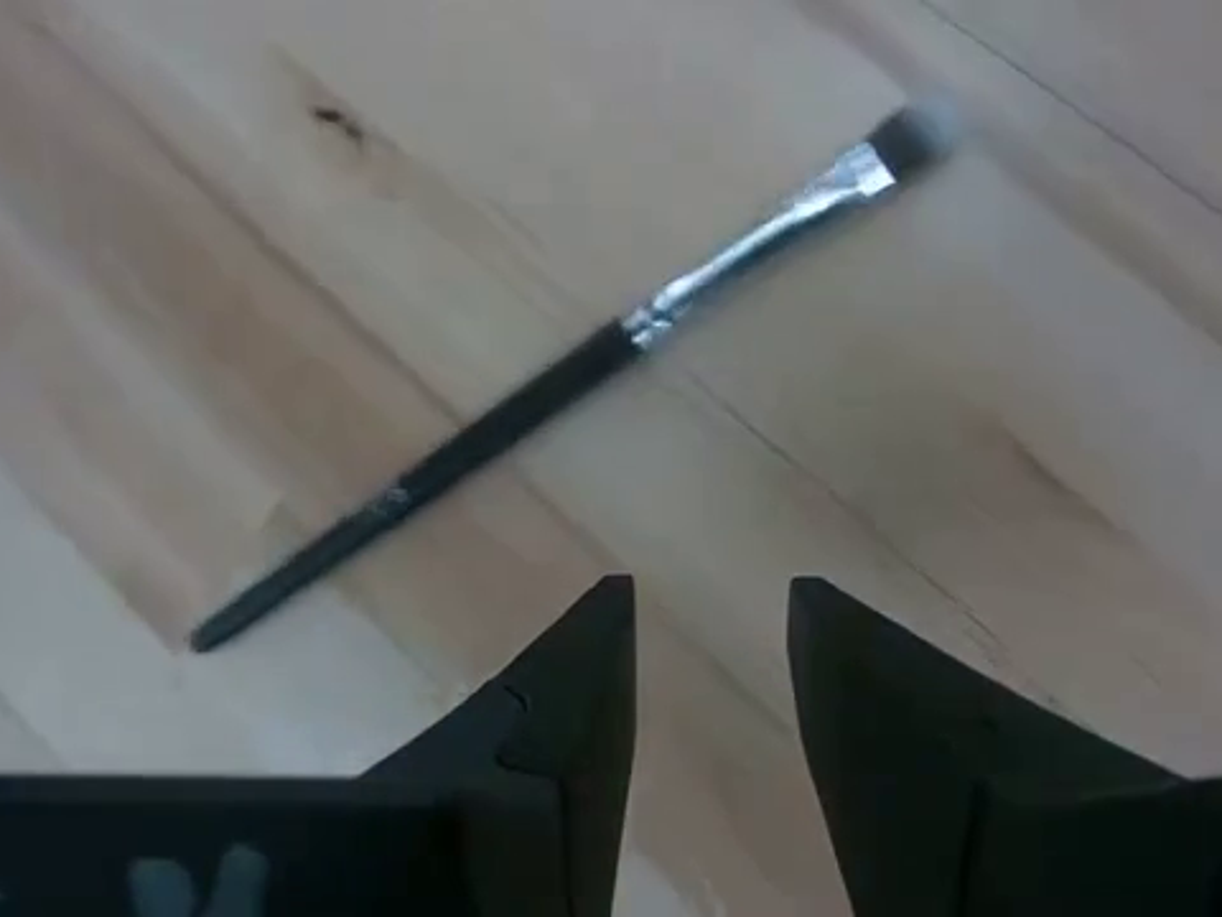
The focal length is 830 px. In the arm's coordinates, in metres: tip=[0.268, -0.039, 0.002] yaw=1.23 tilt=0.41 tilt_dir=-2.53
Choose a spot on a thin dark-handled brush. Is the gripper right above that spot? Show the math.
Thin dark-handled brush: pixel (905, 143)
Going straight down, the gripper lands at: (736, 574)
Offset right in the picture ≈ 0.022 m
Offset up in the picture ≈ 0.060 m
Picture right, in the arm's axes = (cos(yaw), sin(yaw)) = (cos(1.23), sin(1.23)) = (0.334, 0.942)
Picture up, in the arm's axes = (-sin(yaw), cos(yaw)) = (-0.942, 0.334)
Move = offset right × picture right + offset up × picture up = 0.022 × (0.334, 0.942) + 0.060 × (-0.942, 0.334) = (-0.049, 0.041) m
Target = tip + move = (0.268, -0.039) + (-0.049, 0.041) = (0.219, 0.002) m
Length of the move = √((-0.049)² + 0.041²) = 0.064 m
Lined up (within 0.02 m)? 0.064 ≥ 0.02, so no
